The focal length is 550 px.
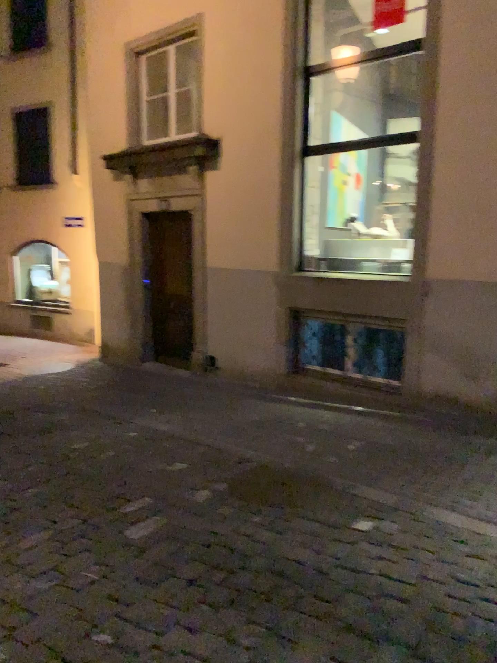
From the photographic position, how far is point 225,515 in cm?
326

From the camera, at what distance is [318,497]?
350cm

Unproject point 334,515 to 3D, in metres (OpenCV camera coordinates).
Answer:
(0.51, 1.12, 3.23)

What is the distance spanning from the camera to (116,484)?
3758 mm

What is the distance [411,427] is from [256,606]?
9.57 ft

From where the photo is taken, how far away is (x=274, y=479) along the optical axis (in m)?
3.83

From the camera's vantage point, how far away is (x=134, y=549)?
2842mm

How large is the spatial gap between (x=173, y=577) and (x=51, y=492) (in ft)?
4.73

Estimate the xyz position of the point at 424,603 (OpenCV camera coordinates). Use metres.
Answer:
(0.75, 1.18, 2.32)

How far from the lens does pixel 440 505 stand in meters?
3.35

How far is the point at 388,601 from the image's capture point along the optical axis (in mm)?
2342

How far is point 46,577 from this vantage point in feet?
8.47

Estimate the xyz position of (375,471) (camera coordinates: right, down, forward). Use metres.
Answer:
(0.91, 1.05, 3.91)

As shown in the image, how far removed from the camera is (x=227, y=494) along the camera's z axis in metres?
3.57

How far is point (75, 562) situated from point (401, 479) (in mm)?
2172
